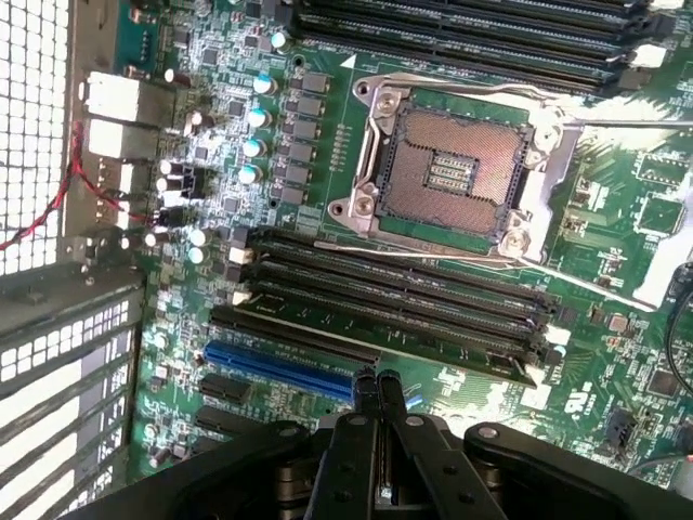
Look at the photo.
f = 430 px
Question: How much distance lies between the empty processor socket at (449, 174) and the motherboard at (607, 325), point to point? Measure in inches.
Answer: roughly 4.0 in

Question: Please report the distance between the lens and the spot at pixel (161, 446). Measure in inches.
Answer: roughly 9.9 in

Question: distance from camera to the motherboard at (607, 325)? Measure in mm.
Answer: roughly 195 mm

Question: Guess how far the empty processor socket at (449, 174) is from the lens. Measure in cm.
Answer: roughly 19.3 cm

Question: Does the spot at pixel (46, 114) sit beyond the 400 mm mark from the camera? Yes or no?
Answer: no

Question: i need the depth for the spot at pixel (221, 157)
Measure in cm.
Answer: roughly 21.1 cm

